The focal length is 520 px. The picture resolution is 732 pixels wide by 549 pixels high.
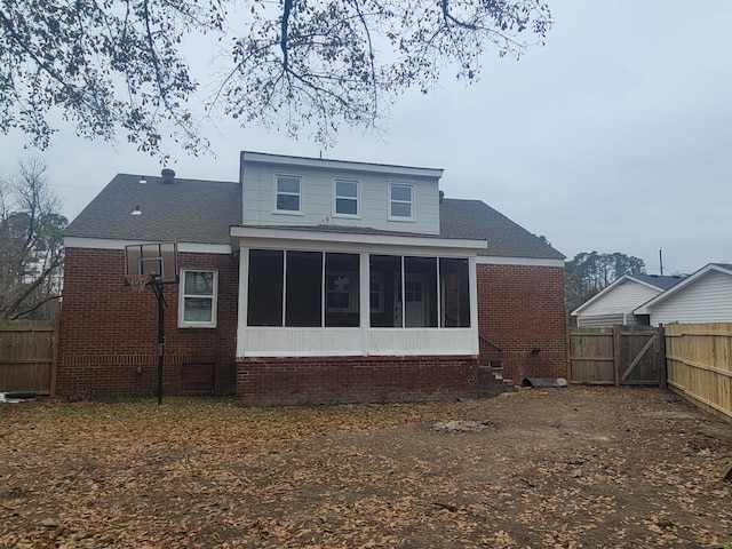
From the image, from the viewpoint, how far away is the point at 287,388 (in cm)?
1104

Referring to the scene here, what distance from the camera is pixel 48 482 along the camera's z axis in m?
5.64

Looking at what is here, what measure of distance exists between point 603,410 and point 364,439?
5.61 metres

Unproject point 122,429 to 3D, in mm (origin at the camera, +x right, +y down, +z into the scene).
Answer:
(-3999, 2550, 8500)

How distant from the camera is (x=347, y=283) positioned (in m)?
14.4

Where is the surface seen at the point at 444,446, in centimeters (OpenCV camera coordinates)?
(114, 250, 749)

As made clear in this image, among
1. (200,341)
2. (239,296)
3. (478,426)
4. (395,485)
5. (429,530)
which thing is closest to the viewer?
(429,530)

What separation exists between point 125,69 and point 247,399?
6.73 meters

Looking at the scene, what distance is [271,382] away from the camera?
10961mm

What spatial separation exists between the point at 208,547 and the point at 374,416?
5.93 metres

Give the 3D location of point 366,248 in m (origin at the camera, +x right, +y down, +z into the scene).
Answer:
(0.01, -0.59, 11.85)

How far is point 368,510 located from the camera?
16.1 feet

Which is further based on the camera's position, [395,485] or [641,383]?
[641,383]

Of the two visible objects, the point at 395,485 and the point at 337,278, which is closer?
the point at 395,485

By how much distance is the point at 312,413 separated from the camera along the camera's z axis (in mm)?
10133

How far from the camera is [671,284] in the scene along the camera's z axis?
23.7 m

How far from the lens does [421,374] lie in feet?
38.7

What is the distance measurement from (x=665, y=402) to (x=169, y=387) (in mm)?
11672

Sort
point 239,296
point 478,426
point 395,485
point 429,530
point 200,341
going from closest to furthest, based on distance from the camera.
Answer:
1. point 429,530
2. point 395,485
3. point 478,426
4. point 239,296
5. point 200,341

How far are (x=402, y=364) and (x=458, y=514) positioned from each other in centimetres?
690

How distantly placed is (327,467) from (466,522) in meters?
2.20

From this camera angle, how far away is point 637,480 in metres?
5.89

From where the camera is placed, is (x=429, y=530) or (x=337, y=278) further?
(x=337, y=278)
